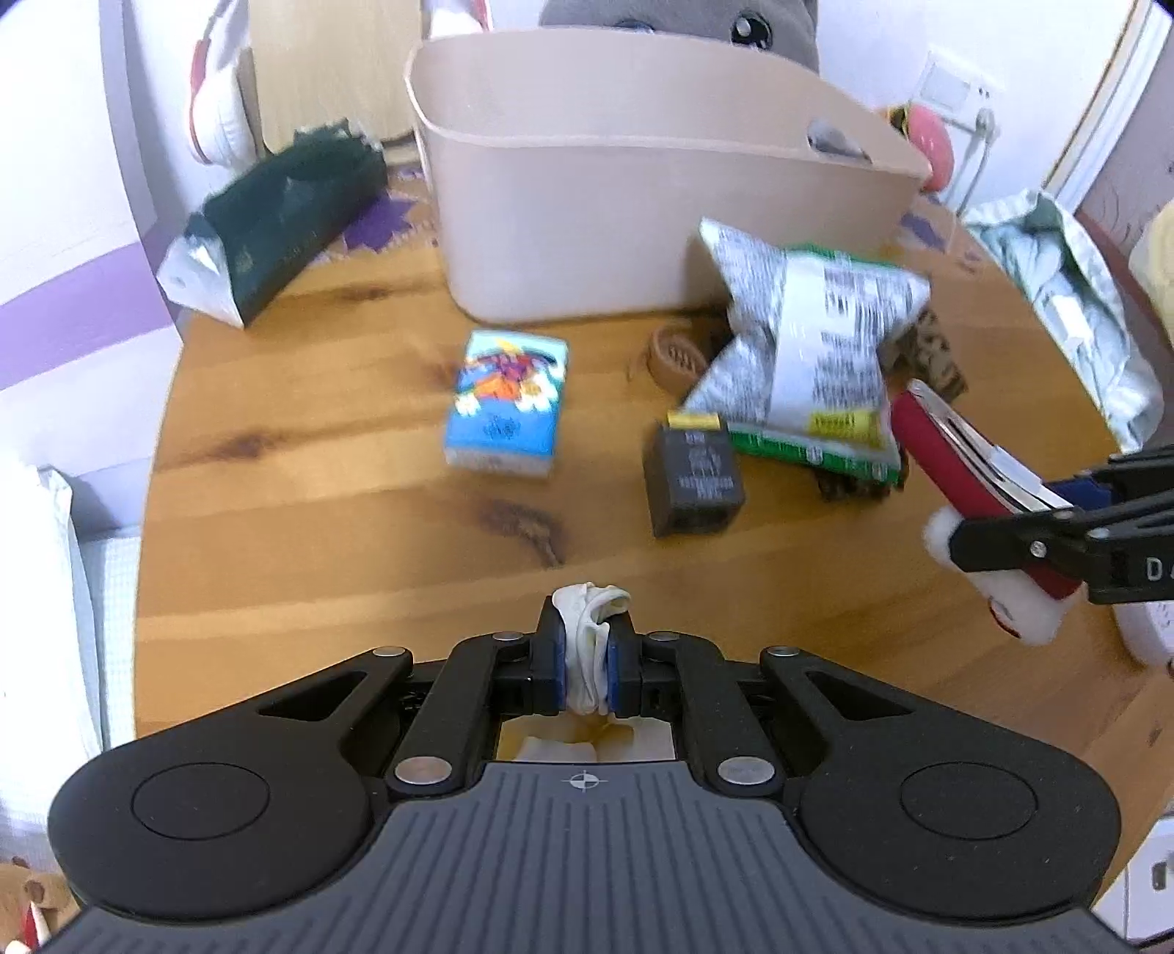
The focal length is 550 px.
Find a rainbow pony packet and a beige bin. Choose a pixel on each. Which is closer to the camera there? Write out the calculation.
Rainbow pony packet: pixel (503, 419), depth ≈ 23.9 cm
Beige bin: pixel (580, 153), depth ≈ 19.5 cm
Depths: 19.5 < 23.9
Closer to the camera: beige bin
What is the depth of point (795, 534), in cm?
25.2
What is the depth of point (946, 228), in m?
0.473
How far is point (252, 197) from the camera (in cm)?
25.4
